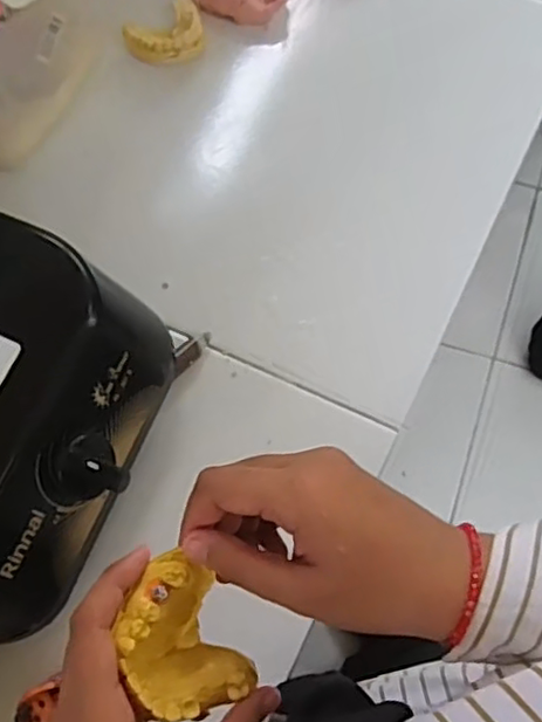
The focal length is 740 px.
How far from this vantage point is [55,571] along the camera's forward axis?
441 mm

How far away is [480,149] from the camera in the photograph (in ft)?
2.154

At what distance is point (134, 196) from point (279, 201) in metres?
0.131

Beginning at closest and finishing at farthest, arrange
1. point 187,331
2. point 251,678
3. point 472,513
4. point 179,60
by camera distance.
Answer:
1. point 251,678
2. point 187,331
3. point 179,60
4. point 472,513

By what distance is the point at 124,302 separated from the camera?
1.557 ft

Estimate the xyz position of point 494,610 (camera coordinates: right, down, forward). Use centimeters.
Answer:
(8.9, 10.0, 29.1)

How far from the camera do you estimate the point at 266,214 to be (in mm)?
662

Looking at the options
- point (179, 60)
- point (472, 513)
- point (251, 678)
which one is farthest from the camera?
point (472, 513)

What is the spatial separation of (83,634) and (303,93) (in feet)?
1.676

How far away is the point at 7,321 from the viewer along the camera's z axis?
1.426 feet

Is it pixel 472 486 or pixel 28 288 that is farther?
pixel 472 486

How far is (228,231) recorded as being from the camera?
642 millimetres

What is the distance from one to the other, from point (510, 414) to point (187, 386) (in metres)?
0.993

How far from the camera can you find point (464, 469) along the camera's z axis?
4.415 ft

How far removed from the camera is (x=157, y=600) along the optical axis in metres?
0.309

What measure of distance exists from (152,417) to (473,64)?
41.5cm

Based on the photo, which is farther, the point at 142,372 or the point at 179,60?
the point at 179,60

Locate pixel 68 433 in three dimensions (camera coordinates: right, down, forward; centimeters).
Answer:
(-11.9, 4.3, 43.0)

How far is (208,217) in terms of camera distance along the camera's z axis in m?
0.639

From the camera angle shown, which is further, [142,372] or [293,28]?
[293,28]

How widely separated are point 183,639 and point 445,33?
553 millimetres

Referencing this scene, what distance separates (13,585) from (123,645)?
0.165m

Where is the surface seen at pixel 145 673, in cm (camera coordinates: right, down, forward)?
(-5.4, 13.4, 30.8)
